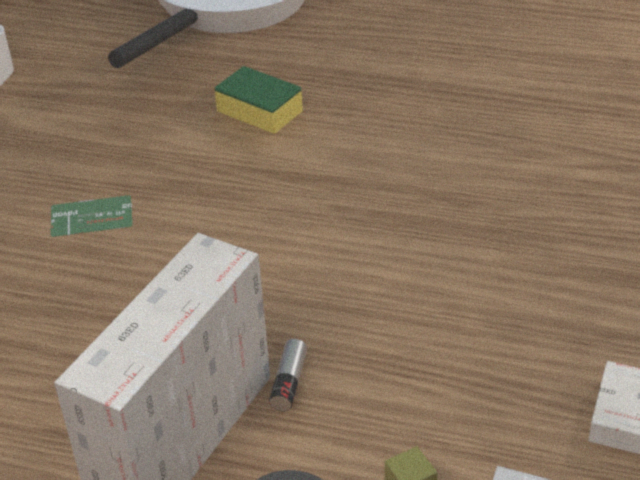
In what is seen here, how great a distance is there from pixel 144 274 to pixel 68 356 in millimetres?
126

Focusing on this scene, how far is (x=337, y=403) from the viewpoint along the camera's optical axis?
1043 mm

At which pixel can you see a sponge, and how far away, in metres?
[259,99], 1.349 metres

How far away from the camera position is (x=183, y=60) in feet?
4.874

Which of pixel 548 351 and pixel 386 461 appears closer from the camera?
pixel 386 461

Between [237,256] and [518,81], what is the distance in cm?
58.6

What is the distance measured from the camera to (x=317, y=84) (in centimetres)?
143.3

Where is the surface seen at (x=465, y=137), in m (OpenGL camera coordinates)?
(0.166, 0.117, -1.338)

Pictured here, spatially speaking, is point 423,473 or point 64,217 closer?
point 423,473

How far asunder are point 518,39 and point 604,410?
0.641 meters

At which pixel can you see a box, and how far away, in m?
[170, 369], 0.894 m

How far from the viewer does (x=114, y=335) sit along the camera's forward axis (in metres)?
0.903

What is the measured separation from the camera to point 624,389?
1.010 m

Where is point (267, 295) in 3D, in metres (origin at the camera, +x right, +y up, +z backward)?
(-0.052, -0.054, -1.152)

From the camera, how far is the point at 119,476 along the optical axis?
90.7 cm

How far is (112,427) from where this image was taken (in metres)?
0.865

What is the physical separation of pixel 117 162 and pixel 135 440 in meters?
0.515

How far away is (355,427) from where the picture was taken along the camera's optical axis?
1.021m

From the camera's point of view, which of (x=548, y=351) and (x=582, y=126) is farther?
(x=582, y=126)
